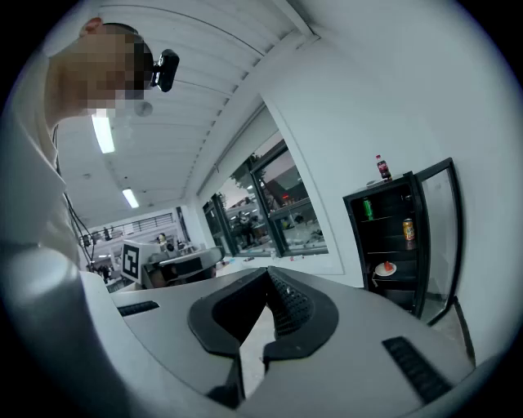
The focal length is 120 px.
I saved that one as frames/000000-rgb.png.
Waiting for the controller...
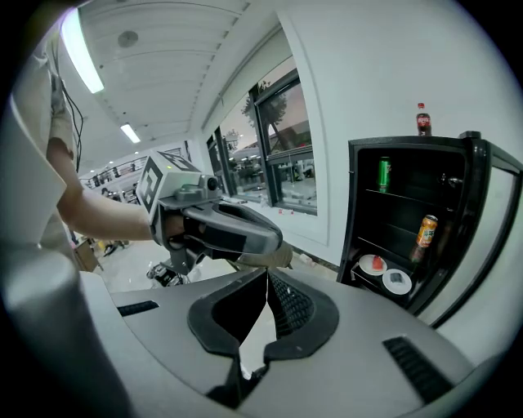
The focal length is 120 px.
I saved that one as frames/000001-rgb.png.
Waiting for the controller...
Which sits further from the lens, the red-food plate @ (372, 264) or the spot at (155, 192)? The red-food plate @ (372, 264)
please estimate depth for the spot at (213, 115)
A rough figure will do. 233cm
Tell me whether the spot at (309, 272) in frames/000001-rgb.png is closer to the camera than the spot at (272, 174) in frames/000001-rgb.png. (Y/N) Y
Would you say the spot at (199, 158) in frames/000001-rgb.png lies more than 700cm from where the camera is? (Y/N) N
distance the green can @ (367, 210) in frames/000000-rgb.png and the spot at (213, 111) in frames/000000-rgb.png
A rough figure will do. 240cm
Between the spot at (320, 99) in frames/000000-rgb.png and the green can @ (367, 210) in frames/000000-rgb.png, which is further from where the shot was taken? The spot at (320, 99) in frames/000000-rgb.png
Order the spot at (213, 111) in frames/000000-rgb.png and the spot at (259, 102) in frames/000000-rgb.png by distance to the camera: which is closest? The spot at (259, 102) in frames/000000-rgb.png
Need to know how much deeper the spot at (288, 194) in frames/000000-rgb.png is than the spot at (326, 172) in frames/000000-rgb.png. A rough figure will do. 67cm
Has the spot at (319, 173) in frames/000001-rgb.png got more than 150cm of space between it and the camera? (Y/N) N
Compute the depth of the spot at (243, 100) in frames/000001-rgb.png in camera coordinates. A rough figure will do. 150cm
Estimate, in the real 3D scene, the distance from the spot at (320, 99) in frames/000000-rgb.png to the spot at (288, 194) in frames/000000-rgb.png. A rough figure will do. 116cm
